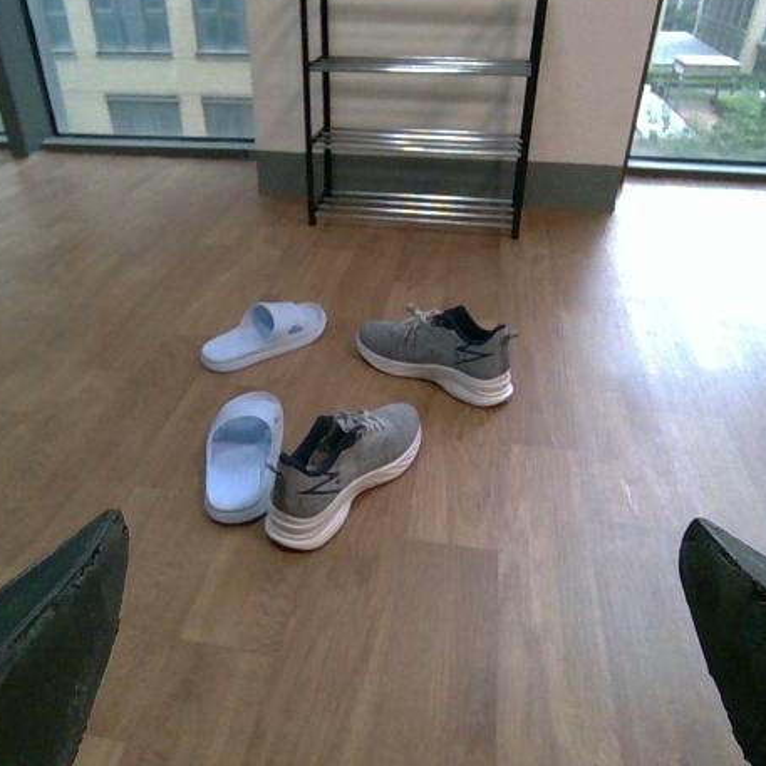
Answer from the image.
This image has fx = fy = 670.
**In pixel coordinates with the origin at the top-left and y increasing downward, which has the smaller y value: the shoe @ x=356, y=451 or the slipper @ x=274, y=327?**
the slipper

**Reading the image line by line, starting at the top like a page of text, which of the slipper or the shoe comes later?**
the shoe

